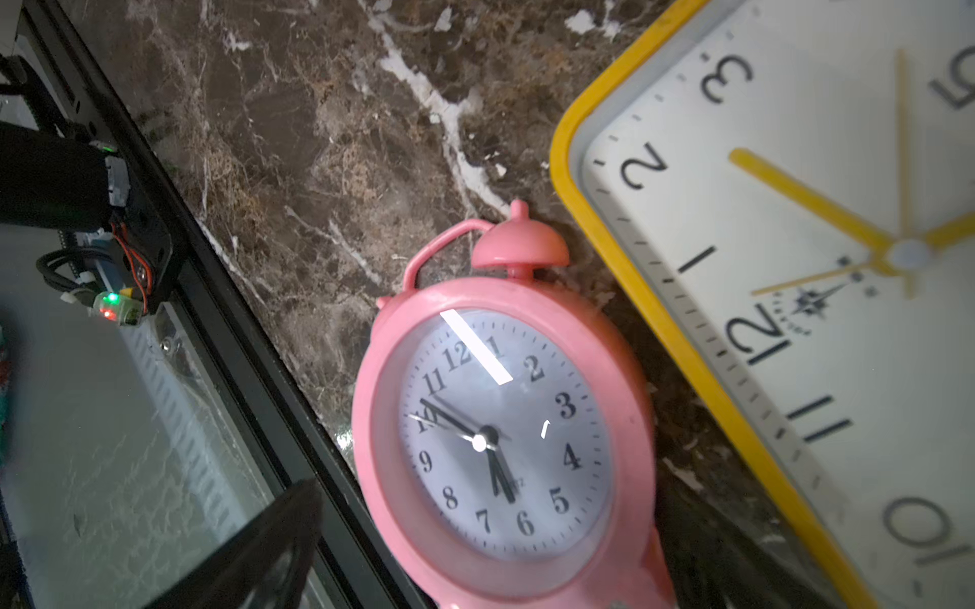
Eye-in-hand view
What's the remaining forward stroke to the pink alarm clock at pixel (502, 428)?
21mm
